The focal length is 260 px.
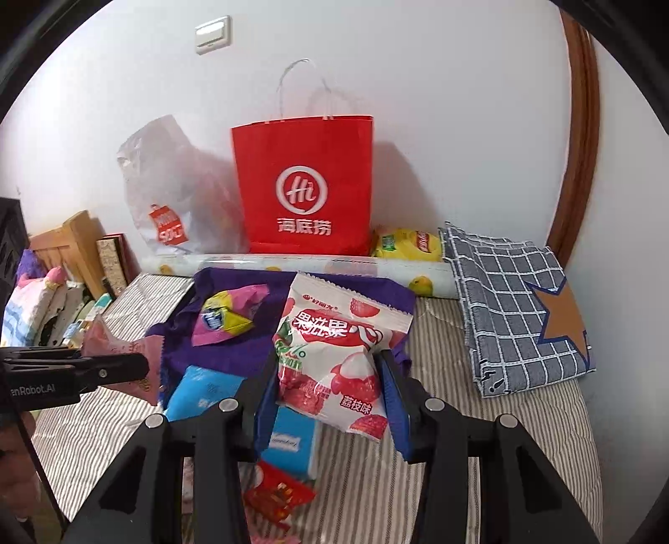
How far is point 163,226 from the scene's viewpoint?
43.6cm

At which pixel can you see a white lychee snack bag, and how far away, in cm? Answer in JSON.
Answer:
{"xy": [338, 356], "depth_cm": 10.2}

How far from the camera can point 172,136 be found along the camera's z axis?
0.332 metres

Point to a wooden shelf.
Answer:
(70, 247)

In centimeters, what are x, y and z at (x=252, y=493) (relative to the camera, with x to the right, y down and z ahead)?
(-6.8, 17.7, 16.7)

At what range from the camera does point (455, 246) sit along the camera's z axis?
37.5 centimetres

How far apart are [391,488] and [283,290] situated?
0.334m

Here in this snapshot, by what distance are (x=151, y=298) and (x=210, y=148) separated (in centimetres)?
35.0

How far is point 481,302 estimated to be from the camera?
12.46 inches

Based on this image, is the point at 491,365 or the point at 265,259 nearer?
the point at 491,365

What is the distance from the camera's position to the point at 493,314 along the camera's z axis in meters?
0.320

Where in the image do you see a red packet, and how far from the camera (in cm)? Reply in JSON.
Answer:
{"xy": [277, 493], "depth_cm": 16.1}

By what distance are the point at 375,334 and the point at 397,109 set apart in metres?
0.458

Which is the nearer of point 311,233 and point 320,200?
point 320,200

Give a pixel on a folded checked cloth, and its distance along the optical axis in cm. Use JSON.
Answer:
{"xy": [519, 305], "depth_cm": 33.8}

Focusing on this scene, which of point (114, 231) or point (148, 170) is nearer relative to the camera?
point (148, 170)

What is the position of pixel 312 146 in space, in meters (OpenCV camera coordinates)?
(-0.027, -0.216, 0.341)

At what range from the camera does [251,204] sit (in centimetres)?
42.5

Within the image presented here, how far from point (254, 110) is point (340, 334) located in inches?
20.23

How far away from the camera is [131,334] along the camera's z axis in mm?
355

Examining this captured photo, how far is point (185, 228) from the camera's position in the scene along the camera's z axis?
42.7cm
